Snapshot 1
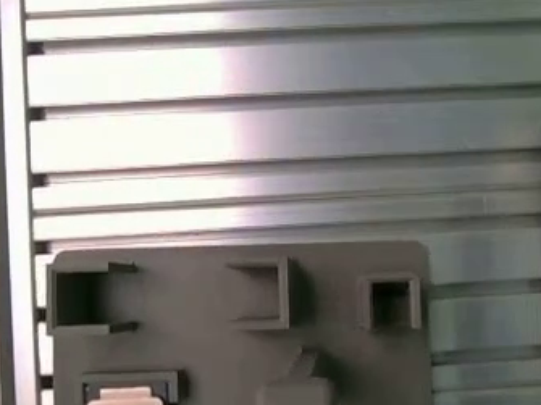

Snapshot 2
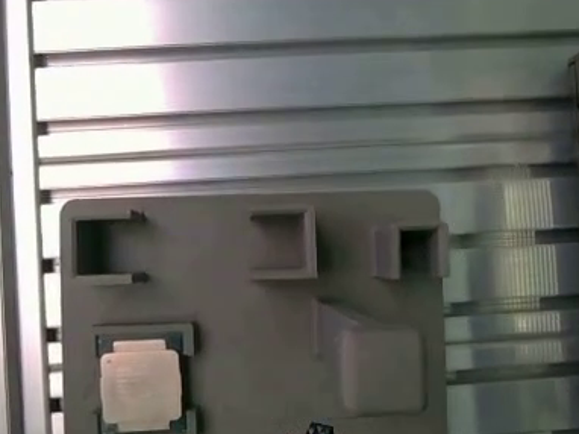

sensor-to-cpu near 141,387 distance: 32 centimeters
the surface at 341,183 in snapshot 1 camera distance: 39 centimeters
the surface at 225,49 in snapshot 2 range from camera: 36 centimeters
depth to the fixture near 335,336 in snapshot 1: 37 centimeters
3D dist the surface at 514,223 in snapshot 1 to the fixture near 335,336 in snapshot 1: 13 centimeters
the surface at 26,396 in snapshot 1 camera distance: 39 centimeters
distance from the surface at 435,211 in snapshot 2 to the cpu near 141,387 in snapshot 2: 19 centimeters
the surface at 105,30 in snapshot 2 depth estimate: 35 centimeters
